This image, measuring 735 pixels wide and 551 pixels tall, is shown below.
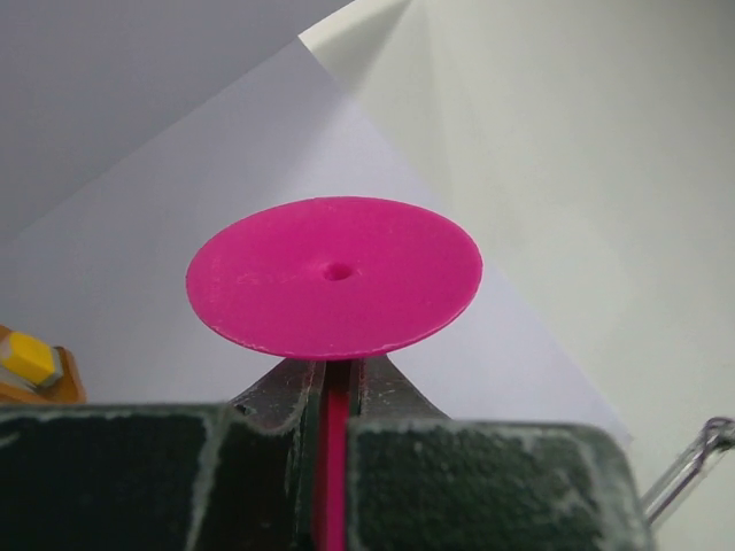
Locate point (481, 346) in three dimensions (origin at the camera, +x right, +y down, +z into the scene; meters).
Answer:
(0.212, 0.124, 0.826)

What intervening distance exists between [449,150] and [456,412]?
2.889 feet

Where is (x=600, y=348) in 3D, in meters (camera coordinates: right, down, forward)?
(0.449, 0.134, 0.859)

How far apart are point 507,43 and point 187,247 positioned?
0.795m

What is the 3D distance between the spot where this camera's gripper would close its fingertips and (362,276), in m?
0.042

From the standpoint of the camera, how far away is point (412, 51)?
0.936m

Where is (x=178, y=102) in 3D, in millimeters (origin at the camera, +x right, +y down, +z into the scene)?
(-331, -310, 787)

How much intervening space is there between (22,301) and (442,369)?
719 mm

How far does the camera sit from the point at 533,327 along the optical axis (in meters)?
0.859

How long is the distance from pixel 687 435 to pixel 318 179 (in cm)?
84.6

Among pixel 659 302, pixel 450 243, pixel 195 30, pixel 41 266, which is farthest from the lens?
pixel 659 302

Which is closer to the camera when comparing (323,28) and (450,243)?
(450,243)

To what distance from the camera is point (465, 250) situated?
11.7 centimetres

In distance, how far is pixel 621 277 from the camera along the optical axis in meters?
0.898

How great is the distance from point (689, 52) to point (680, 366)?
72.9 centimetres

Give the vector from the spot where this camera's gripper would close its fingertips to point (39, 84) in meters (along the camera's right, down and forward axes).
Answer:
(-0.440, -0.280, 0.448)

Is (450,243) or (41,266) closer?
(450,243)

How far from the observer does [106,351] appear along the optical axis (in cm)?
72.5

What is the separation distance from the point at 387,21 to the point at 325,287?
99.9 cm

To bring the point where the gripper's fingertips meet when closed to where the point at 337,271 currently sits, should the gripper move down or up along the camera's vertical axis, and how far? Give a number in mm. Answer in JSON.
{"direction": "up", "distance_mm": 21}

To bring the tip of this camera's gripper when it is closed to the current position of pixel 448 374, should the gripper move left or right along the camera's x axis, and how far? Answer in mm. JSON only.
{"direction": "right", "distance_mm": 145}

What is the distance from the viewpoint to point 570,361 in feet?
2.824

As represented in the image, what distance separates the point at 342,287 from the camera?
10.9cm

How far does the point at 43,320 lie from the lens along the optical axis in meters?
0.730

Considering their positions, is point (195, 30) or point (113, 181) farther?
point (113, 181)

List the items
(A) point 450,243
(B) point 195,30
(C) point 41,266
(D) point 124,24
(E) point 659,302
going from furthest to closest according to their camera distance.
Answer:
(E) point 659,302 > (C) point 41,266 > (B) point 195,30 > (D) point 124,24 > (A) point 450,243

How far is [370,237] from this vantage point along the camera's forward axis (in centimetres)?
12.7
